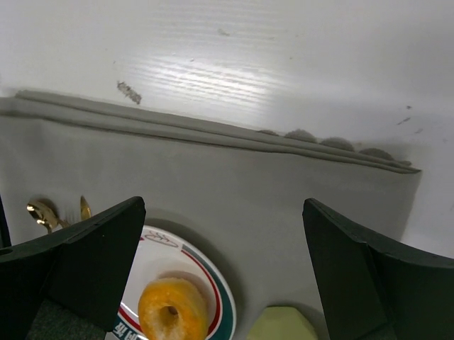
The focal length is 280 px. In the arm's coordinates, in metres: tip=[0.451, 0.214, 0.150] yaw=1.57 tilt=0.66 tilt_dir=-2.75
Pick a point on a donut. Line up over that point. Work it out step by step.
Donut: pixel (172, 306)
Where the gripper would land: (262, 157)
Error right in the picture ≈ -0.088 m
Error up in the picture ≈ -0.166 m
Picture right, in the arm's axes = (cos(yaw), sin(yaw)) = (cos(1.57), sin(1.57)) = (0.001, 1.000)
Picture up, in the arm's axes = (-sin(yaw), cos(yaw)) = (-1.000, 0.001)
Move = error right × picture right + error up × picture up = -0.088 × (0.001, 1.000) + (-0.166) × (-1.000, 0.001) = (0.166, -0.088) m
Goal = tip + move = (0.451, 0.214) + (0.166, -0.088) = (0.617, 0.126) m
Length of the move = √(0.166² + (-0.088)²) = 0.188 m
Lined up to begin with (within 0.02 m)? 0.188 ≥ 0.02, so no
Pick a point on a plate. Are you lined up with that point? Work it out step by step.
Plate: pixel (164, 255)
Where the gripper would land: (262, 157)
Error right in the picture ≈ -0.113 m
Error up in the picture ≈ -0.128 m
Picture right, in the arm's axes = (cos(yaw), sin(yaw)) = (cos(1.57), sin(1.57)) = (0.001, 1.000)
Picture up, in the arm's axes = (-sin(yaw), cos(yaw)) = (-1.000, 0.001)
Move = error right × picture right + error up × picture up = -0.113 × (0.001, 1.000) + (-0.128) × (-1.000, 0.001) = (0.128, -0.113) m
Goal = tip + move = (0.451, 0.214) + (0.128, -0.113) = (0.579, 0.101) m
Length of the move = √(0.128² + (-0.113)²) = 0.171 m
Lined up (within 0.02 m)? 0.171 ≥ 0.02, so no
